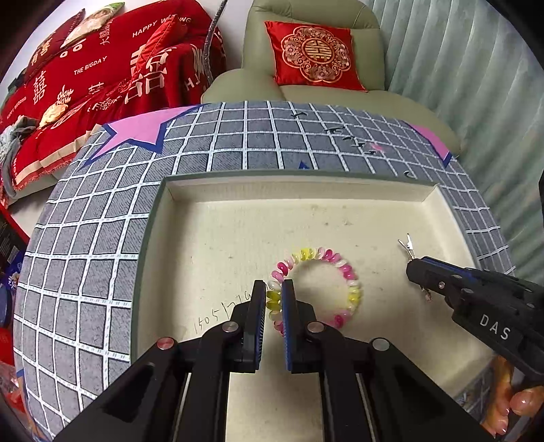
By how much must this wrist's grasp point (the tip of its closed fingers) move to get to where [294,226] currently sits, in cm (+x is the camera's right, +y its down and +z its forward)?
(1.8, -4.0, 4.6)

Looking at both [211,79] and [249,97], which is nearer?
[249,97]

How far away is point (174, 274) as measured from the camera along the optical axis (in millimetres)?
143

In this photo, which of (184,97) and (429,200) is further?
(184,97)

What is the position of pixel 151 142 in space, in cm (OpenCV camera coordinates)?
(-17.2, -12.7, 23.8)

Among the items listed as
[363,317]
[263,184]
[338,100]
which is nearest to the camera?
[363,317]

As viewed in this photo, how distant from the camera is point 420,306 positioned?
0.465 ft

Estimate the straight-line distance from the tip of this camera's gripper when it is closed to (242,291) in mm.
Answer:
26

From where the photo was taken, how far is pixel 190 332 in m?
0.12

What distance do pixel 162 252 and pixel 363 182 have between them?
0.18 m

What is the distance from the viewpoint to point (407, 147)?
29.2cm

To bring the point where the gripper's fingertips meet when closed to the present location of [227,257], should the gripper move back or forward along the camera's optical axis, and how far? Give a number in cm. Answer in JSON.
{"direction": "forward", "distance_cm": 2.5}

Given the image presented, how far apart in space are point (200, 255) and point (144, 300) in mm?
57

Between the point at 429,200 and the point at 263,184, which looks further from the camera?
the point at 429,200

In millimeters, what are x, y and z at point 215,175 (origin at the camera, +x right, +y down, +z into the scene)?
(-49, -47, 163)

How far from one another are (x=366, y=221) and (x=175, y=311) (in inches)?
7.10

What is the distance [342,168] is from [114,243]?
0.26 meters

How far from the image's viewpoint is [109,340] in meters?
0.11

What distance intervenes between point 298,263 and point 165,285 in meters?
0.10

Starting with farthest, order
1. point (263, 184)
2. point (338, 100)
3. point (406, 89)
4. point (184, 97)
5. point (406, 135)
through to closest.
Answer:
point (406, 89)
point (338, 100)
point (184, 97)
point (406, 135)
point (263, 184)

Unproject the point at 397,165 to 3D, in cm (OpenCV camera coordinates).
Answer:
(17.7, -9.6, 25.3)

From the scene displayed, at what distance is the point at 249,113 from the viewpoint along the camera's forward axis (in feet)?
0.95

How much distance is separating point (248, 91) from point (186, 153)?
395 mm

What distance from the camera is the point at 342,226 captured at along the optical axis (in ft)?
0.59

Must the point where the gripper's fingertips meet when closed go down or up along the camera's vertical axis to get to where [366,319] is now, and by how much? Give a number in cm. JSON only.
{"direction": "down", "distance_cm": 3.0}

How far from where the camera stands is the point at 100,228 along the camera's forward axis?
16.0 centimetres

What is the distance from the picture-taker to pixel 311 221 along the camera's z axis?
0.18m
